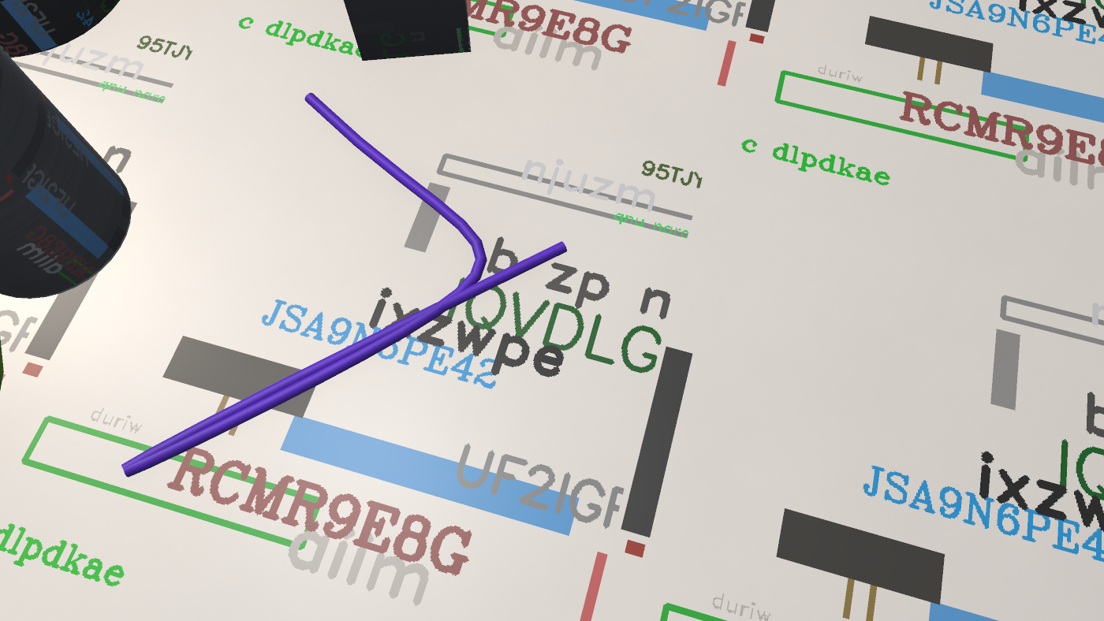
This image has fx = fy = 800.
Input: How far into the scene is point <923, 441>, counting from the camera in inches? No need to be exact. Say it as you would aloud.
Output: Nine inches.
Input: From where this photo was taken, how far away is point <74, 277> in inches? No need to be exact. Say it as you would aloud.
Output: Ten inches.
Input: How far are point <235, 419> and point <74, 277> from each other in inches? No need to be exact. Say it as you would aloud.
Output: Three inches.
Input: Is point <679, 73> out past 9 inches from the camera?
Output: Yes.
Input: Guess how far point <12, 228> is from the lens. Measure in inches. No need to be exact. Say it as you would aloud.
Output: Nine inches.
Input: How far away from the viewer does point <24, 155> sit in inches? No need to be exact. Say it as you would aloud.
Output: Eight inches.
Input: How far does point <235, 419> lie from the point of view of this shot in inches? No need to be exact. Say it as you would aloud.
Output: Nine inches.
